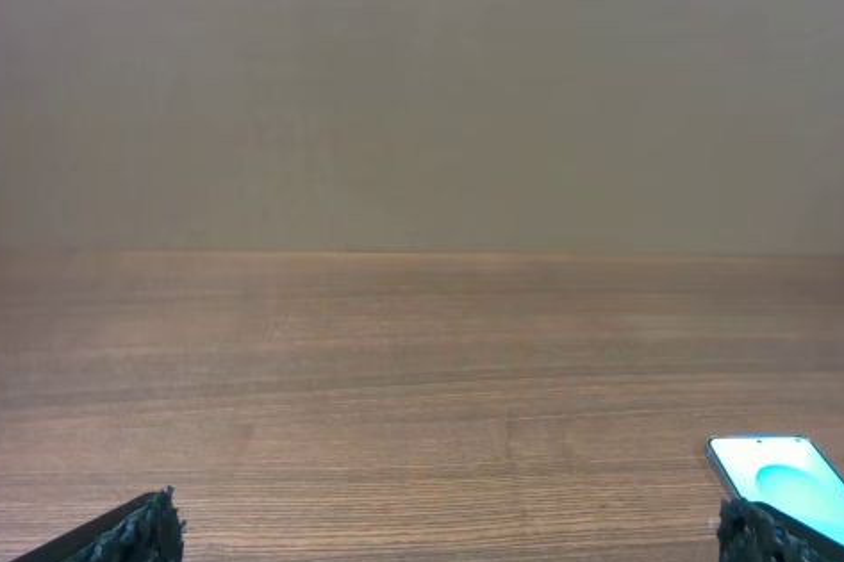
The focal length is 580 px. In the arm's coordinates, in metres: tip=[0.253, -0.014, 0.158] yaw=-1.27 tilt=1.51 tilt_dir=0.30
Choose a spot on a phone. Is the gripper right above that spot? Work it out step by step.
Phone: pixel (773, 470)
Where the gripper would land: below the image
Error right in the image ≈ 0.196 m
Error up in the image ≈ 0.196 m
Image right, in the arm's axes = (cos(yaw), sin(yaw)) = (cos(-1.27), sin(-1.27)) = (0.296, -0.955)
Image up, in the arm's axes = (-sin(yaw), cos(yaw)) = (0.955, 0.296)
Move = error right × image right + error up × image up = 0.196 × (0.296, -0.955) + 0.196 × (0.955, 0.296) = (0.245, -0.129) m
Goal = tip + move = (0.253, -0.014) + (0.245, -0.129) = (0.498, -0.143) m
Length of the move = √(0.245² + (-0.129)²) = 0.277 m
Lined up (within 0.02 m)? 0.277 ≥ 0.02, so no
